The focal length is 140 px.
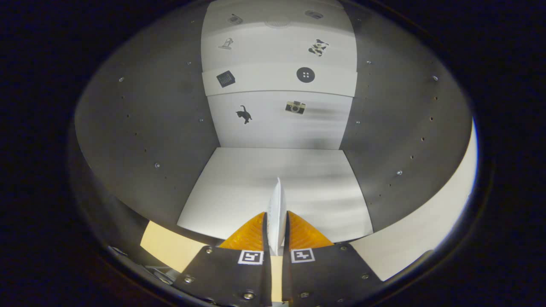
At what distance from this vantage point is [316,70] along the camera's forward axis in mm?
233

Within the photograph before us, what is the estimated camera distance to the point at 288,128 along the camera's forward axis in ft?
1.116

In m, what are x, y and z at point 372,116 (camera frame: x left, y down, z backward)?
(-0.175, -0.089, -0.199)

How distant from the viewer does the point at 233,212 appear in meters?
0.217

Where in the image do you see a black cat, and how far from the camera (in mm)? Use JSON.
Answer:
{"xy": [244, 114], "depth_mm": 321}

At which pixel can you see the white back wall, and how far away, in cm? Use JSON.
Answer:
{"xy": [277, 128], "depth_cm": 34.1}

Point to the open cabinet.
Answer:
(140,128)

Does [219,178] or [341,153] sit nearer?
[219,178]

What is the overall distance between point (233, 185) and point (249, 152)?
0.378ft

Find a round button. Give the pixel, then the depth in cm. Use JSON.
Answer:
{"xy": [305, 75], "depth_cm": 24.4}

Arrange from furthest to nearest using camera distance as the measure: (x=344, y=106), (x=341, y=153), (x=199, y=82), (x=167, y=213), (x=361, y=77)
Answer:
(x=341, y=153) > (x=344, y=106) > (x=199, y=82) > (x=361, y=77) > (x=167, y=213)

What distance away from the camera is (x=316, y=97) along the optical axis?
0.914 ft

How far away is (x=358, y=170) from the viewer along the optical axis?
0.259 meters

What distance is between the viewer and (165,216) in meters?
0.157

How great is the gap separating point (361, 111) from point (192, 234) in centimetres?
46.4

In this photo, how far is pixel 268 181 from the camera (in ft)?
0.897

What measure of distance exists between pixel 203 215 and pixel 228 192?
7.3 cm

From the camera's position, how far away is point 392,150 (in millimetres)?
150

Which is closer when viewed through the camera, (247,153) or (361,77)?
(361,77)

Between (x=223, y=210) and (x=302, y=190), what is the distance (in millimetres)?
150

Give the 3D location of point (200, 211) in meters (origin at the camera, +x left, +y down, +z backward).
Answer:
(0.137, 0.110, -0.212)
